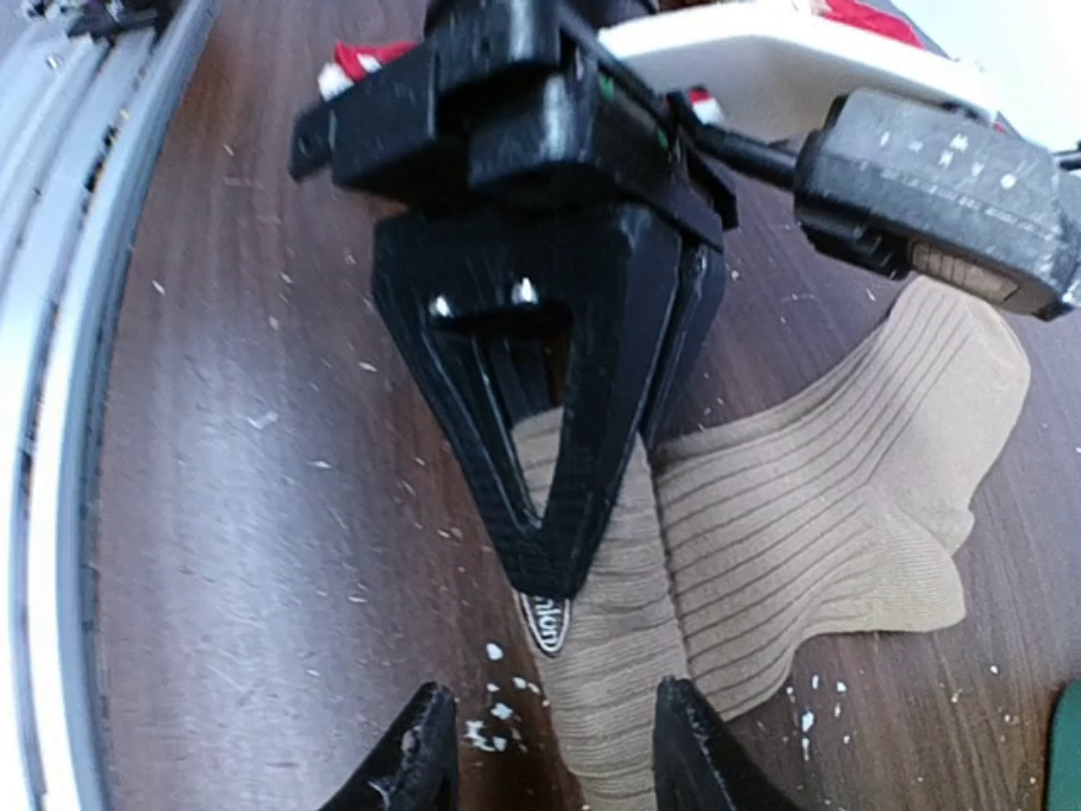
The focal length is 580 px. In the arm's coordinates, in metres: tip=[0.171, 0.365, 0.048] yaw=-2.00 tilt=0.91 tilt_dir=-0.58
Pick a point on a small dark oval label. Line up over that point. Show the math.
Small dark oval label: pixel (546, 615)
Where the gripper would land: (526, 704)
Gap right in the image ≈ 0.002 m
Gap up in the image ≈ 0.020 m
Image right, in the arm's axes = (cos(yaw), sin(yaw)) = (cos(-2.00), sin(-2.00)) = (-0.416, -0.909)
Image up, in the arm's axes = (-sin(yaw), cos(yaw)) = (0.909, -0.416)
Move = gap right · image right + gap up · image up = 0.002 · (-0.416, -0.909) + 0.020 · (0.909, -0.416) = (0.017, -0.010) m
Target = tip + move = (0.171, 0.365) + (0.017, -0.010) = (0.188, 0.355) m
Length of the move = √(0.017² + (-0.010)²) = 0.01972 m
Already lined up (within 0.02 m)? 0.01972 < 0.02, so yes
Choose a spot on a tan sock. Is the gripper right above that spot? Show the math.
Tan sock: pixel (816, 516)
Where the gripper would land: (526, 704)
Gap right in the image ≈ 0.091 m
Gap up in the image ≈ 0.049 m
Image right, in the arm's axes = (cos(yaw), sin(yaw)) = (cos(-2.00), sin(-2.00)) = (-0.416, -0.909)
Image up, in the arm's axes = (-sin(yaw), cos(yaw)) = (0.909, -0.416)
Move = gap right · image right + gap up · image up = 0.091 · (-0.416, -0.909) + 0.049 · (0.909, -0.416) = (0.007, -0.103) m
Target = tip + move = (0.171, 0.365) + (0.007, -0.103) = (0.178, 0.262) m
Length of the move = √(0.007² + (-0.103)²) = 0.103 m
Lined up (within 0.02 m)? 0.103 ≥ 0.02, so no
